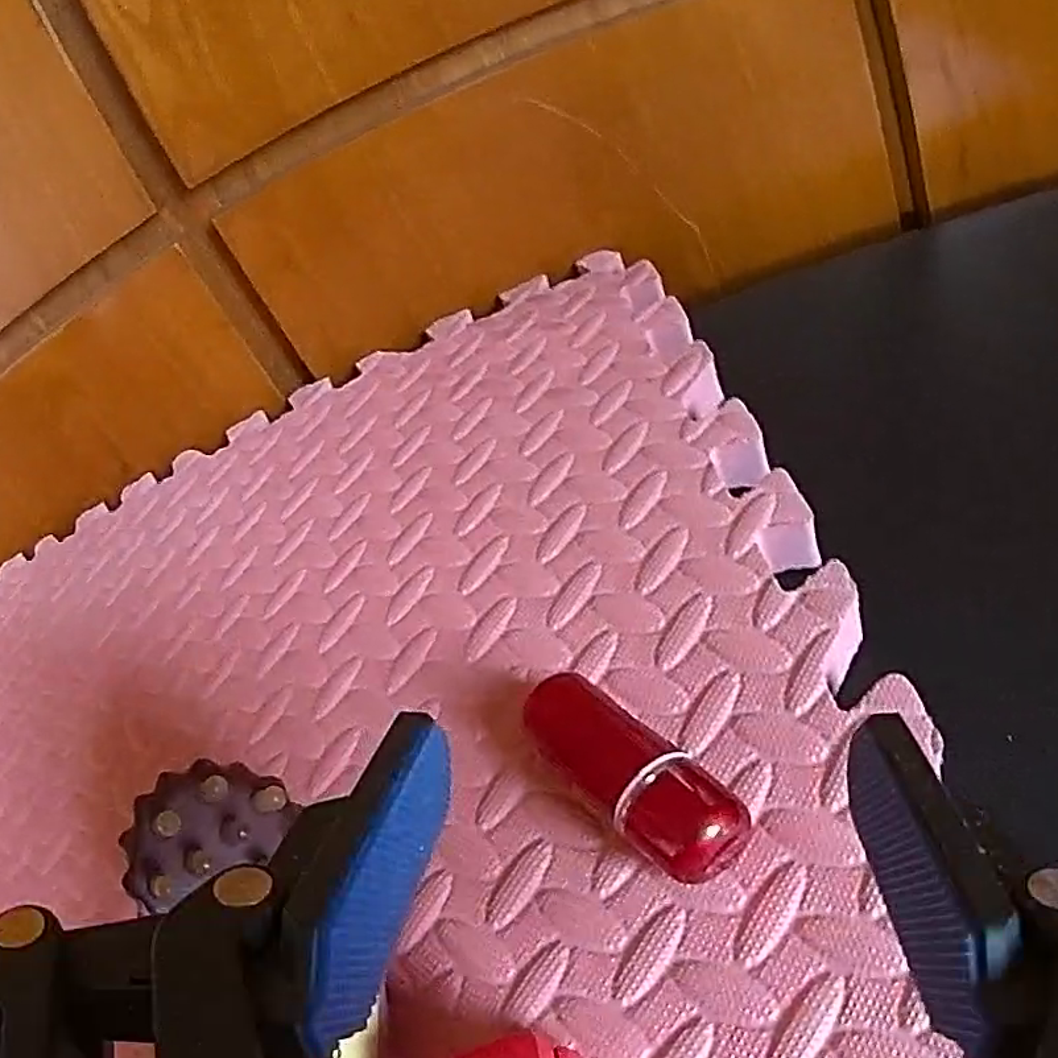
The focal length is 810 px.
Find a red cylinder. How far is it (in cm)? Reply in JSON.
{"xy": [668, 806], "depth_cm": 18.2}
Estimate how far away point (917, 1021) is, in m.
0.147
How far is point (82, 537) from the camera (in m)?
0.421
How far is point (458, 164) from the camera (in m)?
0.386
